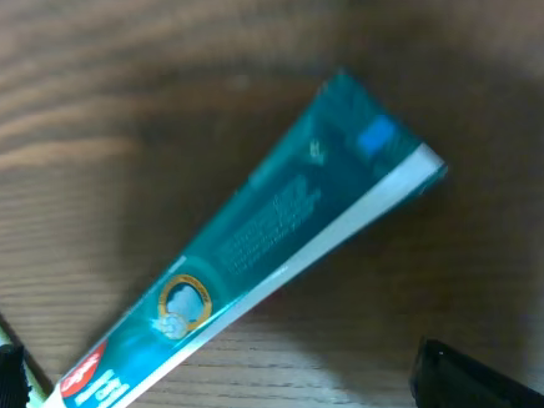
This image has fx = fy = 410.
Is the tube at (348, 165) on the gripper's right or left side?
right
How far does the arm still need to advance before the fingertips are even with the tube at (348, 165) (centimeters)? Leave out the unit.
1.8
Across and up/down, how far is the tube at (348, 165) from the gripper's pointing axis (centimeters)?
right 3.2; up 4.3
